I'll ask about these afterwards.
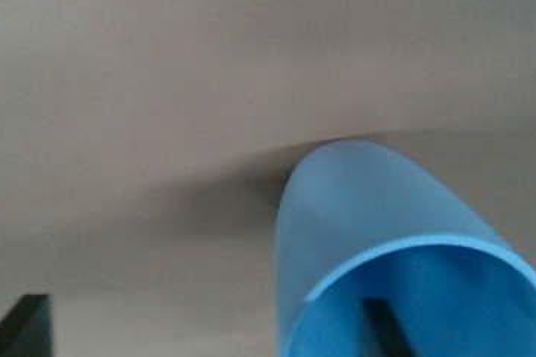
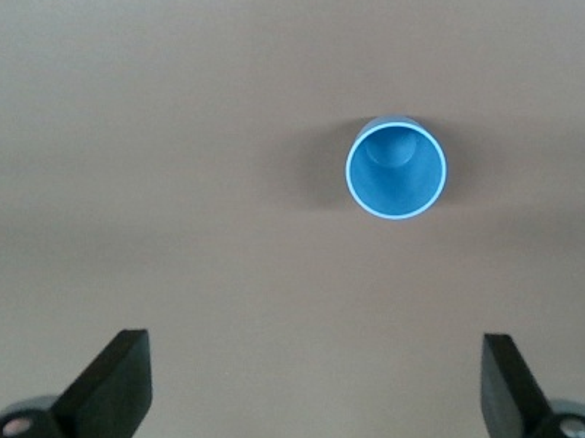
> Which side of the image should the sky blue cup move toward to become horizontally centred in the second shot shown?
left
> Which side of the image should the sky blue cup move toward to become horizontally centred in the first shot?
left
